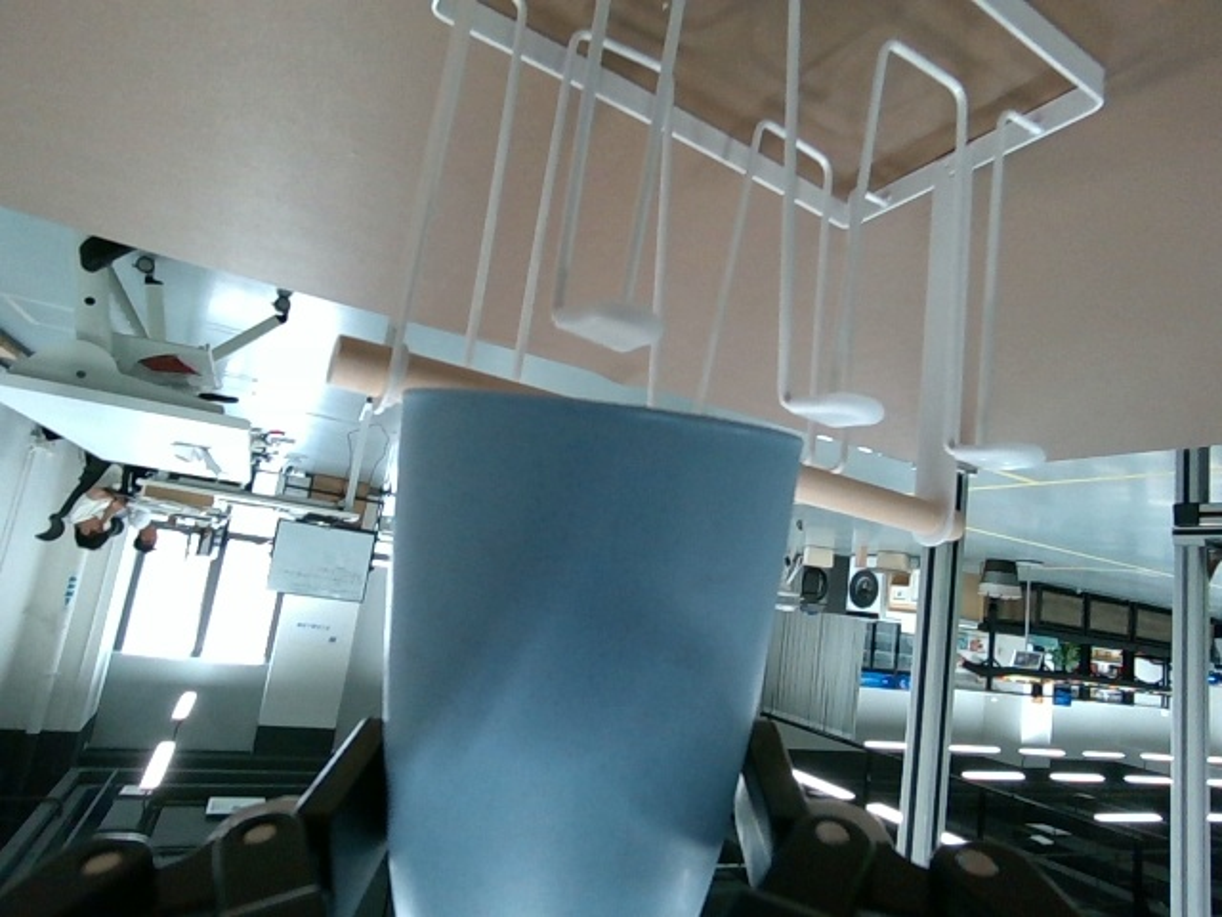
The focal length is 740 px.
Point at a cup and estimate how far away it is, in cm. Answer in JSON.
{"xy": [583, 652], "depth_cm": 10.7}
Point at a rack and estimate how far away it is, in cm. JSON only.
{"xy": [785, 249], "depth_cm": 28.1}
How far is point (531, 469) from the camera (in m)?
0.10
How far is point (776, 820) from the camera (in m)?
0.12
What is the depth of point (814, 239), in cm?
41.4
